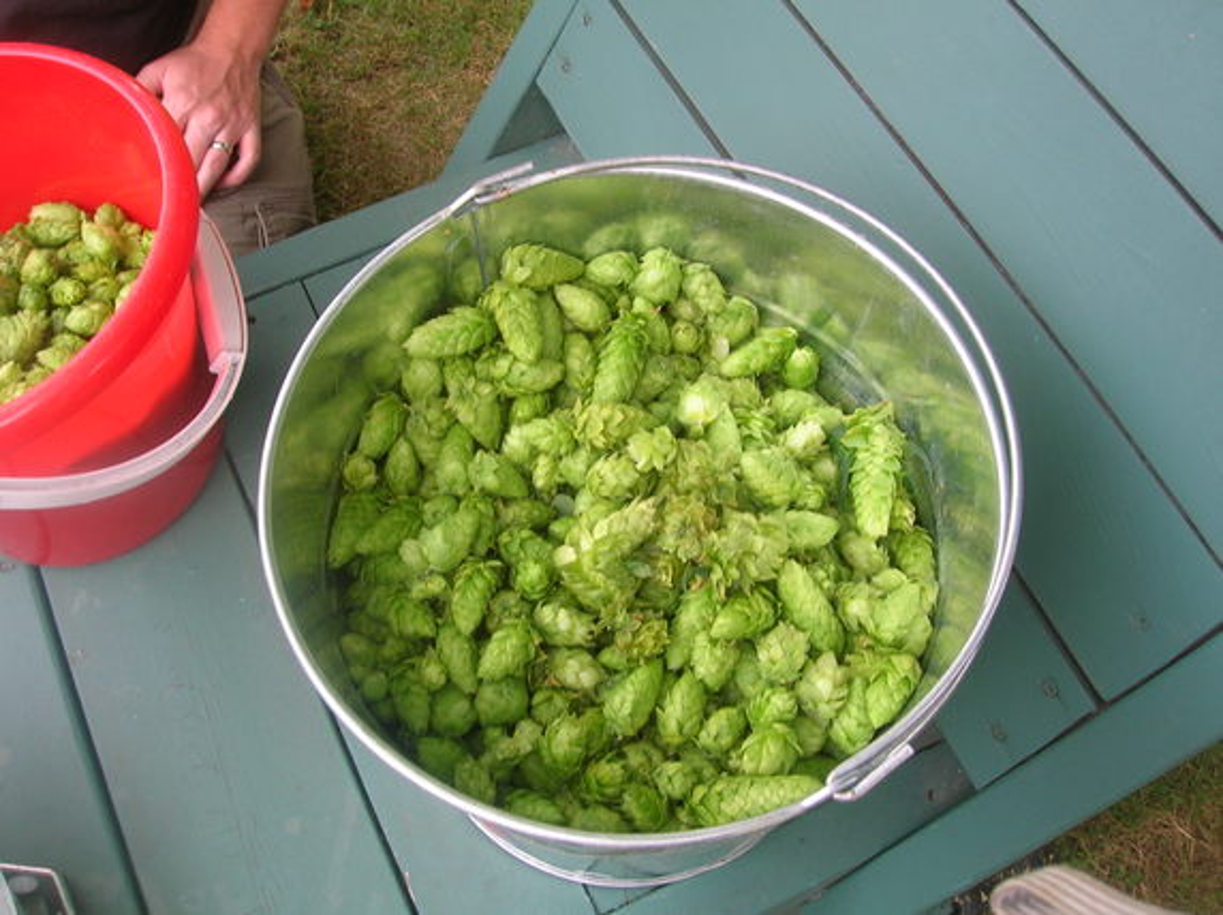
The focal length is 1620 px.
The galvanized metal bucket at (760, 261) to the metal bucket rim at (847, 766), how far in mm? Best guess: 253mm.
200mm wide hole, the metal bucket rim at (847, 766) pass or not No.
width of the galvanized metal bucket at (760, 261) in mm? roughly 300mm
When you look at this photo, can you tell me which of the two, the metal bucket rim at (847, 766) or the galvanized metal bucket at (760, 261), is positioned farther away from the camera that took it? The farther one is the galvanized metal bucket.
